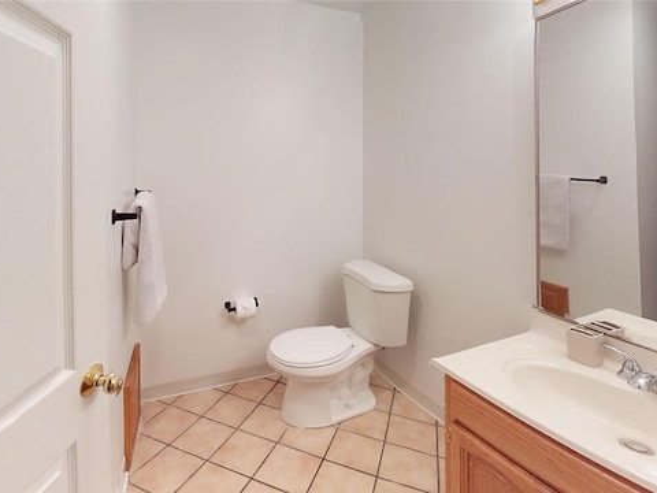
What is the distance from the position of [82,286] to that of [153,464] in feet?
4.32

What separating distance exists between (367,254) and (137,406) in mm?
1620

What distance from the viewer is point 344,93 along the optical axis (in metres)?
2.43

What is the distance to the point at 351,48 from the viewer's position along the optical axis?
2432 mm

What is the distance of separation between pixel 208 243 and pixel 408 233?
3.82 ft

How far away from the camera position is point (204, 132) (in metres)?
2.04

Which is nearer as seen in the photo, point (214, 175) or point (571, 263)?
point (571, 263)

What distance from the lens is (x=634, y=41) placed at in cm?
117

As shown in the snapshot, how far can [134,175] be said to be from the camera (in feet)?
5.85

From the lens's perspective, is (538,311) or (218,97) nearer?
(538,311)

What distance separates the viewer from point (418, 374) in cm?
210

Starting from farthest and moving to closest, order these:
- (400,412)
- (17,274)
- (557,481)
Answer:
(400,412), (557,481), (17,274)

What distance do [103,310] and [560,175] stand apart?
1489mm

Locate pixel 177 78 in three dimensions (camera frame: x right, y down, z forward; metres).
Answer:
(-0.85, -0.94, 1.95)

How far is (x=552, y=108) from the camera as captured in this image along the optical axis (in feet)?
4.57

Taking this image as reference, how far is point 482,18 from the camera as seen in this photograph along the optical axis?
1.68 m

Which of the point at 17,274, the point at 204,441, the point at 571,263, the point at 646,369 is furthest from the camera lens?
the point at 204,441

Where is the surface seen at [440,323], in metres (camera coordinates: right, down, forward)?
(0.56, 0.40, 1.96)

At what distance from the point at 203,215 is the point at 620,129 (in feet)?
6.04

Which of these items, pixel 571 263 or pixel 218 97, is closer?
pixel 571 263

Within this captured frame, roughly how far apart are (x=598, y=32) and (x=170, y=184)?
191 cm

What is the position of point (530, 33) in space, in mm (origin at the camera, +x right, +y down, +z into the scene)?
(748, -803, 1475)

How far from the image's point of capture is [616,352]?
3.82 ft
